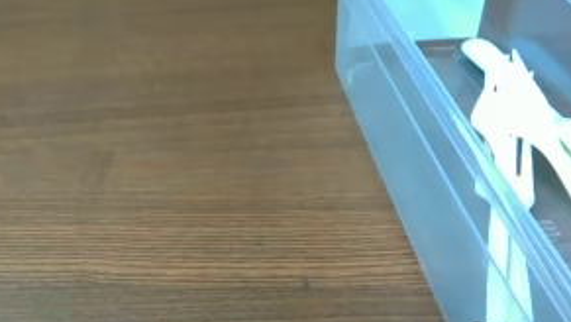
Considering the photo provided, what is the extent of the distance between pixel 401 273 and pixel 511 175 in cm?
8.5

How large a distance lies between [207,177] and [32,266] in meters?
0.11

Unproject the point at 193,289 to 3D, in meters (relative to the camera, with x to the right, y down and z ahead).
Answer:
(-0.044, 0.061, 0.300)

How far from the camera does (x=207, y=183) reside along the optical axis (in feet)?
1.17

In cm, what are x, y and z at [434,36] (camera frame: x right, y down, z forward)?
(9.9, -8.6, 45.7)

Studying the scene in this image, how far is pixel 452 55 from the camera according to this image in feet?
1.51

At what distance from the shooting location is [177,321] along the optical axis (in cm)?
28.6

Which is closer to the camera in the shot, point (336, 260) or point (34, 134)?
point (336, 260)

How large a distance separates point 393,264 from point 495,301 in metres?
0.08

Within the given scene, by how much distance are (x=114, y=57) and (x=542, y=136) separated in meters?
0.28

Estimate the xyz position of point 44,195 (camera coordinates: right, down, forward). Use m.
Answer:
(-0.136, 0.020, 0.343)

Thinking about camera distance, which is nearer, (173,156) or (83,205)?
(83,205)

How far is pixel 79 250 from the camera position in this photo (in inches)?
12.36

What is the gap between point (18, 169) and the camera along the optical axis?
358 mm

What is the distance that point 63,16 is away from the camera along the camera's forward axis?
50.6 centimetres

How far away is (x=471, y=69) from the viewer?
449mm

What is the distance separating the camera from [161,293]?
297mm

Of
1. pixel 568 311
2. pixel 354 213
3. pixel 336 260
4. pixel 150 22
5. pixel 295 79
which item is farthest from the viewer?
pixel 150 22

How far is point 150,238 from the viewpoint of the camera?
323mm

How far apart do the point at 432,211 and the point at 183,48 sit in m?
0.25

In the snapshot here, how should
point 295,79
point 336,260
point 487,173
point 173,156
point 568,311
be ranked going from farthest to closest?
1. point 295,79
2. point 173,156
3. point 336,260
4. point 487,173
5. point 568,311

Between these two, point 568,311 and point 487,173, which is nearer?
point 568,311

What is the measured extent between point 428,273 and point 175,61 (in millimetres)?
238
